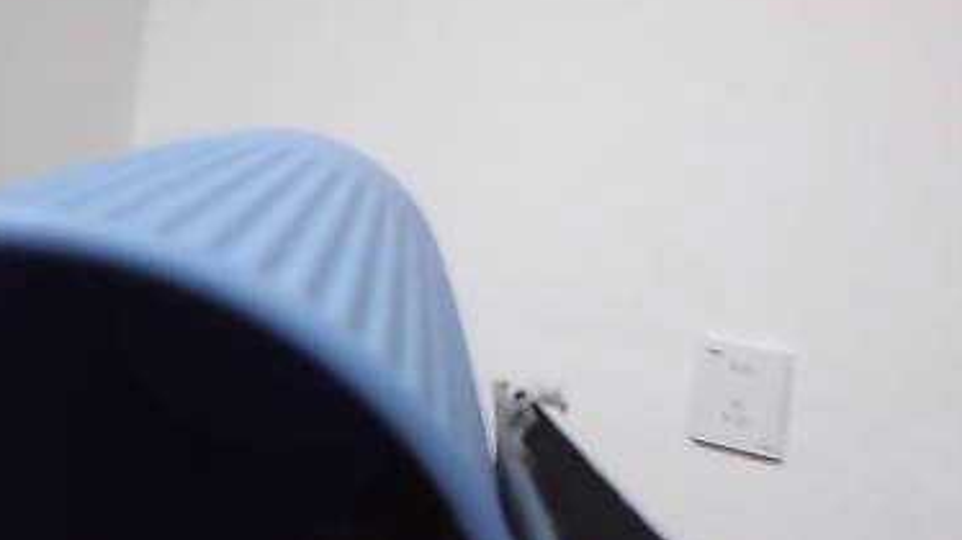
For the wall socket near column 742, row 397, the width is 3.4 inches.
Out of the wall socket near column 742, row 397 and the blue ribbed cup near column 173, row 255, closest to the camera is the blue ribbed cup.
